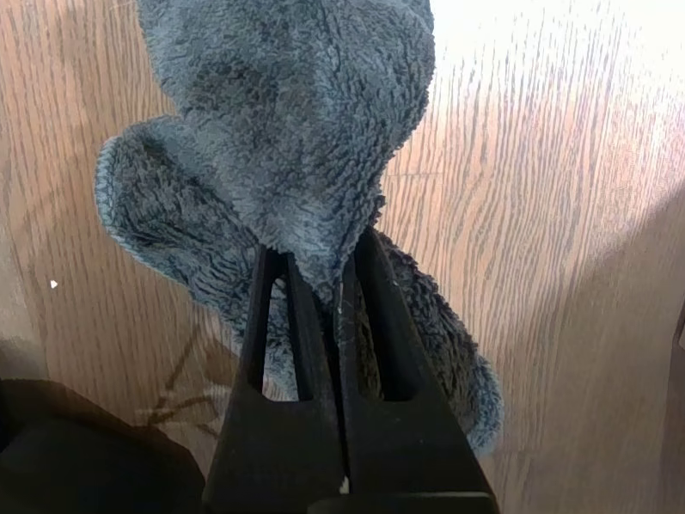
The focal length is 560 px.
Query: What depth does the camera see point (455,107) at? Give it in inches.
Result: 17.8 inches
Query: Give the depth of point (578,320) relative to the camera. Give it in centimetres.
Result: 55.4 centimetres
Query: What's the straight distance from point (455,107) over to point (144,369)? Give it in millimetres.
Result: 380 millimetres
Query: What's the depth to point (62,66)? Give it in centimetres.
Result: 40.6 centimetres
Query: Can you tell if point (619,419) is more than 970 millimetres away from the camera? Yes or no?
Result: no
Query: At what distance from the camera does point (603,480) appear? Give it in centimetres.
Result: 64.3 centimetres
